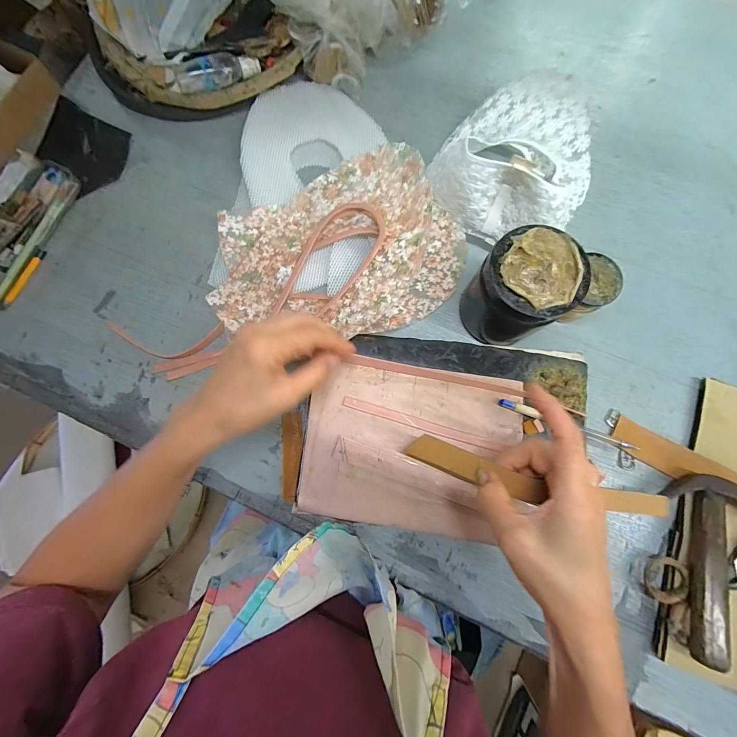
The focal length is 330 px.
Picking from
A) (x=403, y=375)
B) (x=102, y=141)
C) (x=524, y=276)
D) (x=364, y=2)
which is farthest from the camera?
(x=102, y=141)

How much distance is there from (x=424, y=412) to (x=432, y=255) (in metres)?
0.199

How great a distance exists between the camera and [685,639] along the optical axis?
313 mm

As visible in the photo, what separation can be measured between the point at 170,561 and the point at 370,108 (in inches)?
30.97

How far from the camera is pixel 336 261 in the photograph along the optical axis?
0.409m

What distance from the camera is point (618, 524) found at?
0.363 metres

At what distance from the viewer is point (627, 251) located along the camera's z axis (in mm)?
420

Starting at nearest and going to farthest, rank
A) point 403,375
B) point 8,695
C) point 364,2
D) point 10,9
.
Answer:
point 8,695
point 403,375
point 364,2
point 10,9

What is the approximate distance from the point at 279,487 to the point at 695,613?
1.405 ft

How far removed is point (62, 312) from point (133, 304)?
0.091 m

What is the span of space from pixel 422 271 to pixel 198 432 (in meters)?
0.308

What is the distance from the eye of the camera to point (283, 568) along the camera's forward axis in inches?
10.25

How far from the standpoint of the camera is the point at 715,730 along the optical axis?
0.327 meters

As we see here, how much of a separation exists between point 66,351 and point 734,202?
89.3 cm

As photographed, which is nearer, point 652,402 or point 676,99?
point 652,402

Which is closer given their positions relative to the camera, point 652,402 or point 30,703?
point 30,703

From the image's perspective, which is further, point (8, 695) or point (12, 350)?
point (12, 350)

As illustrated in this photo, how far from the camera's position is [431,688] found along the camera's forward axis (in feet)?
0.716

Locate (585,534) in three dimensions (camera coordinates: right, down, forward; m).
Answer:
(0.142, 0.109, 0.218)

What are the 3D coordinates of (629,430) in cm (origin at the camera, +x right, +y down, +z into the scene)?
(29.5, 7.0, 37.4)

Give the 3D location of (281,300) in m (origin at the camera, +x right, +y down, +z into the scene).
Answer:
(-0.108, -0.084, 0.403)

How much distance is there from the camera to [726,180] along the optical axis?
0.442 m

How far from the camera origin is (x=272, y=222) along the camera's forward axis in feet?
1.371
